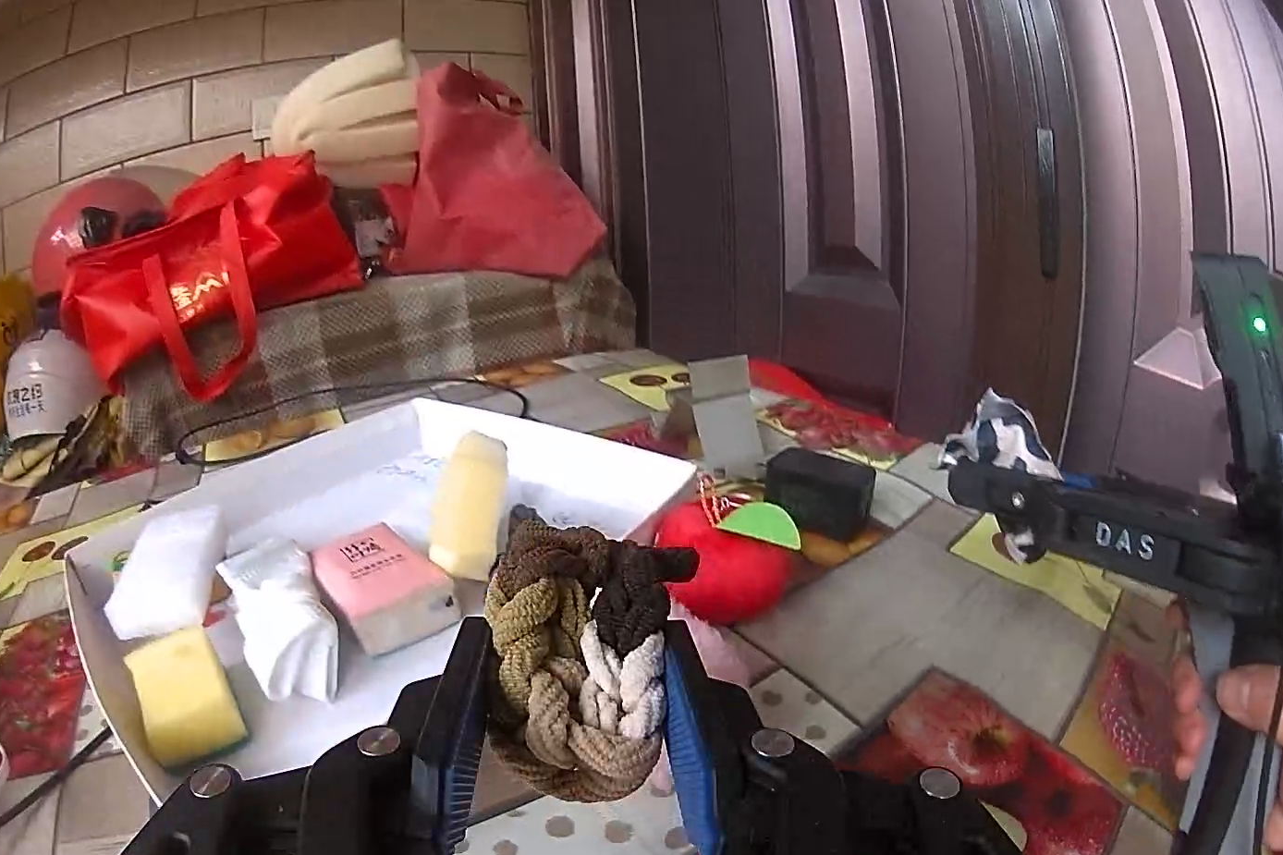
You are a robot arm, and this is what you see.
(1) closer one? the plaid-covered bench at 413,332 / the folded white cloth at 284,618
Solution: The folded white cloth is in front.
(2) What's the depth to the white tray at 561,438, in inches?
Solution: Roughly 14.7 in from the viewpoint.
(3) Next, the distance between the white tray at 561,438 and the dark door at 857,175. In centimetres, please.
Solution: About 61.9 cm apart.
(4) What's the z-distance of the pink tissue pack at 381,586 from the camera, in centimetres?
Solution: Somewhere near 23.7 cm.
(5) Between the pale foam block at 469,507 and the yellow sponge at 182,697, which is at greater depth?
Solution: The pale foam block is the more distant one.
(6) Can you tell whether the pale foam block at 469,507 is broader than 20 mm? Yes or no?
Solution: Yes.
